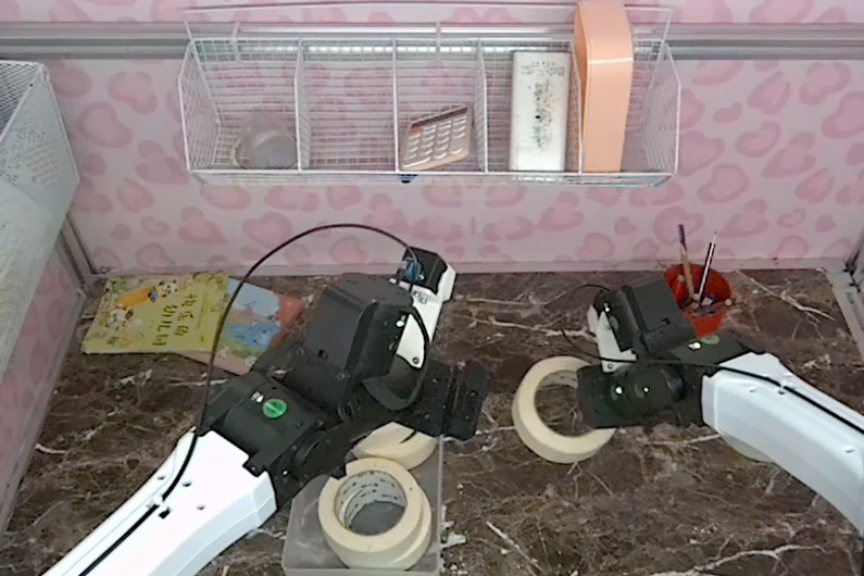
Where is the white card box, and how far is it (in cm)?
(539, 78), 93.7 cm
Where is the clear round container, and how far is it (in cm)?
(262, 150), 95.3 cm
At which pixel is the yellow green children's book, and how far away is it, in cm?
(142, 313), 118.2 cm
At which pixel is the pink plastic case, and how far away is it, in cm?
(602, 27), 84.1 cm
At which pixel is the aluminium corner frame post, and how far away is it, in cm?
(858, 280), 125.8 cm
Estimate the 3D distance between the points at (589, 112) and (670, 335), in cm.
27.4
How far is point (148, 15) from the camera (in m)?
0.967
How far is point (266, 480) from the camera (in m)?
0.504
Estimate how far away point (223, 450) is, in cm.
50.8
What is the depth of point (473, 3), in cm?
96.8
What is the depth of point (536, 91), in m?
0.942
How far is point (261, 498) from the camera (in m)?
0.506
